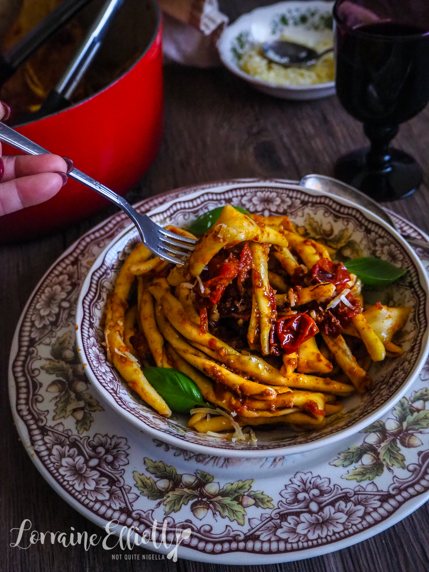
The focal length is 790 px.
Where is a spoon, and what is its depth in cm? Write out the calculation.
Pixel: (291, 53)
Opposite edges: (262, 49), (332, 51)
Apparent size = √((332 - 262)² + (51 - 49)²) = 70 px
Physical size ≈ 6.5 cm
Depth = focal length × physical size / apparent size = 790 × 6.5 / 70 = 73.4 cm
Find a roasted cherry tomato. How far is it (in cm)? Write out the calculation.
Pixel: (229, 274)
Opposite edges: (208, 297), (250, 251)
Apparent size = √((250 - 208)² + (297 - 251)²) = 62 px
Physical size ≈ 3.6 cm
Depth = focal length × physical size / apparent size = 790 × 3.6 / 62 = 45.9 cm
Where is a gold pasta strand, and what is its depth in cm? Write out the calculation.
Pixel: (211, 340)
Opposite edges: (149, 290), (282, 385)
Apparent size = √((282 - 149)² + (385 - 290)²) = 163 px
Physical size ≈ 9.4 cm
Depth = focal length × physical size / apparent size = 790 × 9.4 / 163 = 45.6 cm
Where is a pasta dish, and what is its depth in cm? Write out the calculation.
Pixel: (246, 328)
Opposite edges: (107, 321), (393, 335)
Apparent size = √((393 - 107)² + (335 - 321)²) = 286 px
Physical size ≈ 16.5 cm
Depth = focal length × physical size / apparent size = 790 × 16.5 / 286 = 45.6 cm
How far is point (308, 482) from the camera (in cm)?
42.4
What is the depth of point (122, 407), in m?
0.418
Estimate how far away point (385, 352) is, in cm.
44.9
